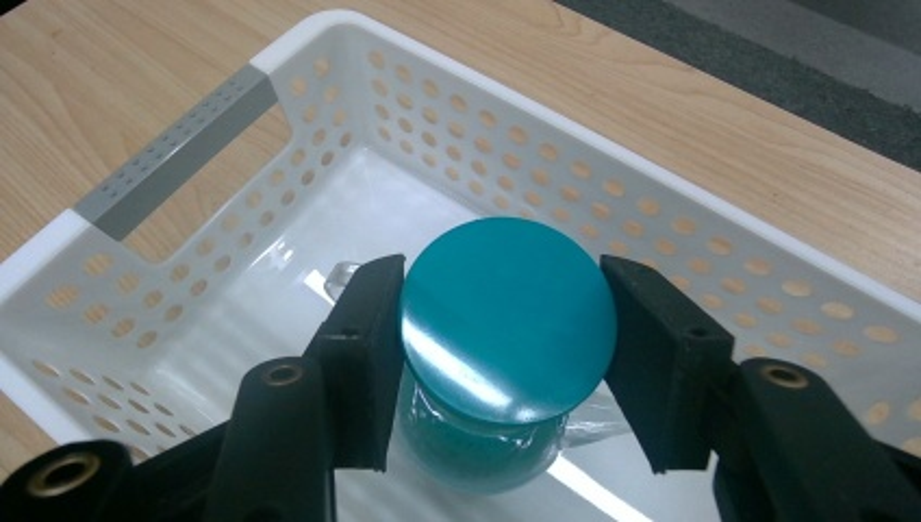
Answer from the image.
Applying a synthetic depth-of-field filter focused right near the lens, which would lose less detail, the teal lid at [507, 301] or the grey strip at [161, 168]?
the teal lid
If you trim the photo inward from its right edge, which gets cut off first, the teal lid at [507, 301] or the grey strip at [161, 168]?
the teal lid
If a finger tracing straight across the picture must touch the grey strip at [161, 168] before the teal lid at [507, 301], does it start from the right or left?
left
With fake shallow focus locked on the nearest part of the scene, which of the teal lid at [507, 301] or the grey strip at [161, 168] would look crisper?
the teal lid
